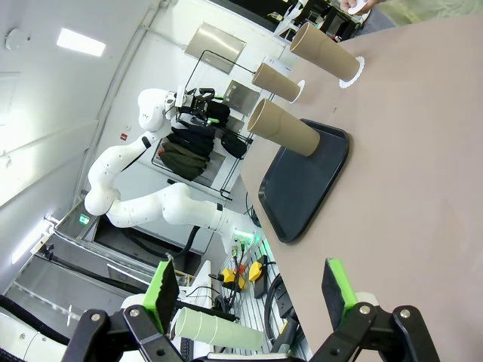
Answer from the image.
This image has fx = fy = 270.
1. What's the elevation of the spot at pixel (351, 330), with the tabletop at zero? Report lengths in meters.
0.208
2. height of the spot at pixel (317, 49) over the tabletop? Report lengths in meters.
0.115
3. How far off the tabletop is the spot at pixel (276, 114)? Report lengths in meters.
0.127
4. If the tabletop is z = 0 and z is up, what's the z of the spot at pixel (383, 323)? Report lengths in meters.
0.189
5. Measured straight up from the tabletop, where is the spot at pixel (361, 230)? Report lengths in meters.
0.000
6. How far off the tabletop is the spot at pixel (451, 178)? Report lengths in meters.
0.000
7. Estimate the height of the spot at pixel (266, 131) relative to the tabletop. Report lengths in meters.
0.127
